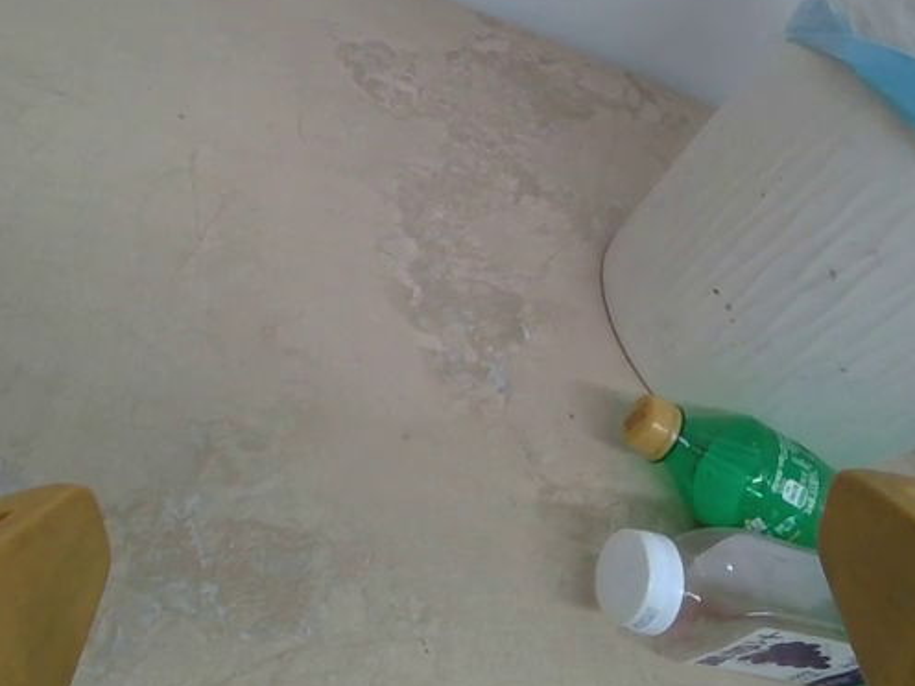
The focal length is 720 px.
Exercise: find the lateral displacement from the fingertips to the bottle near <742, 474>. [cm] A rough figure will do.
Compared with the fingertips, the bottle near <742, 474> sits off to the side by 14 cm to the right.

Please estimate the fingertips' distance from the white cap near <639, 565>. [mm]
Measured at the fingertips, my distance to the white cap near <639, 565> is 236 mm.

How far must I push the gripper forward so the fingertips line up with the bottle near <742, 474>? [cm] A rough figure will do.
Projected onto the approach axis, the distance from the fingertips to the bottle near <742, 474> comes to 20 cm.

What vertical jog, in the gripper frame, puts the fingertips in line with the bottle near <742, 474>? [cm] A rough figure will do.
The up/down offset of the bottle near <742, 474> from the tool axis, in gripper coordinates, is 19 cm down.

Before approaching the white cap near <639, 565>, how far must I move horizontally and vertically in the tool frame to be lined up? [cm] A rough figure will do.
To center the white cap near <639, 565> on the tool axis, the gripper moves 8 cm to the right and 18 cm down.

